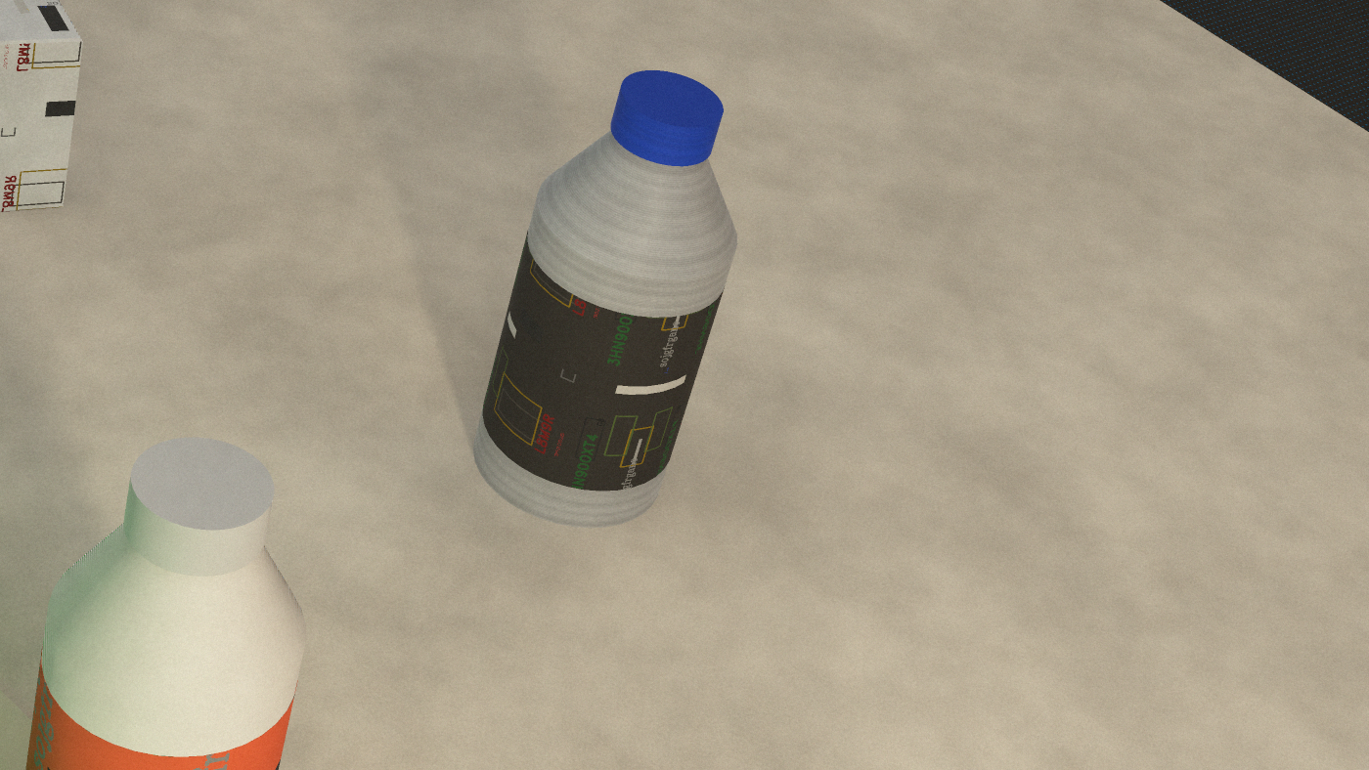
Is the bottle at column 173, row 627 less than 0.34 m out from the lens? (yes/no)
no
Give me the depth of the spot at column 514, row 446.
~0.744 m
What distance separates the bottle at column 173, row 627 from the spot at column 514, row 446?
~0.234 m
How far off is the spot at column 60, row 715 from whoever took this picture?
~0.533 m
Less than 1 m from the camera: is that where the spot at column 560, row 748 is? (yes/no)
yes
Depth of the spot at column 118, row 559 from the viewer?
~0.523 m
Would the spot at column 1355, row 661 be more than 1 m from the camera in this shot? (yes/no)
no
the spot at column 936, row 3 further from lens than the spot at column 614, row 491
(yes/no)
yes
